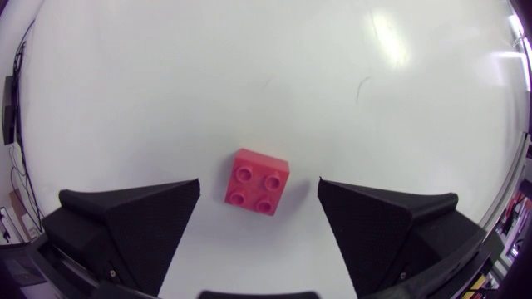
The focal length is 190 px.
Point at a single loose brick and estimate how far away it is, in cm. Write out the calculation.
Position in the image: (255, 182)
Edge pixels: (230, 174), (283, 190)
Span in the image = √((283 − 230)² + (190 − 174)²) = 55 px
Real span ≈ 3.1 cm
Distance from the camera = focal length × real span ÷ span in the image = 190 × 3.1 ÷ 55 = 10.7 cm
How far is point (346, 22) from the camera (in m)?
0.101
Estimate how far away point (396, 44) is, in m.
0.099
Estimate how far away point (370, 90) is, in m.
0.108
